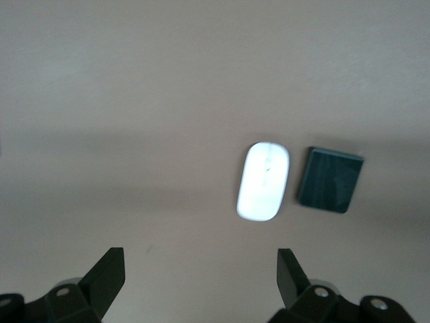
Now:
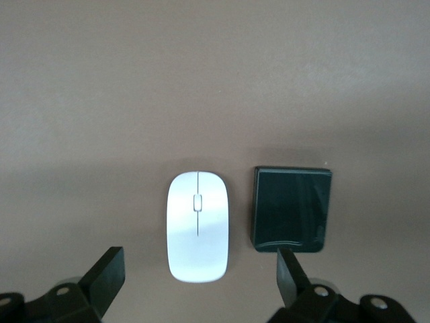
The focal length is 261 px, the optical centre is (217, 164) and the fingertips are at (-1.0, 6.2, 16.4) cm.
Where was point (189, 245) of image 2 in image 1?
[255, 192]
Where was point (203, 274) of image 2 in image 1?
[259, 215]
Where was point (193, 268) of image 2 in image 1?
[253, 209]
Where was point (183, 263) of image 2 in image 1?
[248, 204]
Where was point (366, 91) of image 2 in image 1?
[402, 105]
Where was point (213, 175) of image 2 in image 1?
[281, 147]
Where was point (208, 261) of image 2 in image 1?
[265, 206]
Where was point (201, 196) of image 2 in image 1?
[270, 160]
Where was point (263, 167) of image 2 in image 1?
[316, 147]
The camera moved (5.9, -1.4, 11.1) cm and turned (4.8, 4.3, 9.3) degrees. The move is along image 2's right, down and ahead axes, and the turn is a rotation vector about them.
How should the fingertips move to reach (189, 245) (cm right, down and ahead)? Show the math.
In image 1: (255, 192)
Lens distortion: small
Without the rotation = (255, 192) rotated by (-4.8, -4.3, -9.3) degrees = (241, 209)
Disparity in x = 241 − 189 = 52 px
Pixels from centre = 241 − 217 = 24 px
Depth = (focal length × move right − pixels from centre × move ahead) / disparity = (261 × 5.9 − 24 × 11.1) / 52 = (1539.9 − 266.4) / 52 = 1273.5 / 52 = 24.5 cm
Right of the camera = (x − centre x) × depth / focal length = (189 − 217) × 24.5 / 261 = -2.6 cm
Down from the camera = (y − centre y) × depth / focal length = (245 − 164) × 24.5 / 261 = 7.6 cm
From the fingertips = (right, down, depth) − fingertips = (-2.6, 7.6, 24.5) − (-1.0, 6.2, 16.4) = (-1.6, 1.4, 8.1) cm
Between the fingers? no
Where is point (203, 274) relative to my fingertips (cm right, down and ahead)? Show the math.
In image 1: (259, 215)
Lens distortion: small
Without the rotation = (259, 215) rotated by (-4.8, -4.3, -9.3) degrees = (249, 231)
Disparity in x = 249 − 203 = 46 px
Pixels from centre = 249 − 217 = 32 px
Depth = (focal length × move right − pixels from centre × move ahead) / disparity = (261 × 5.9 − 32 × 11.1) / 46 = (1539.9 − 355.2) / 46 = 1184.7 / 46 = 25.8 cm
Right of the camera = (x − centre x) × depth / focal length = (203 − 217) × 25.8 / 261 = -1.4 cm
Down from the camera = (y − centre y) × depth / focal length = (274 − 164) × 25.8 / 261 = 10.9 cm
From the fingertips = (right, down, depth) − fingertips = (-1.4, 10.9, 25.8) − (-1.0, 6.2, 16.4) = (-0.4, 4.7, 9.4) cm
Between the fingers? no
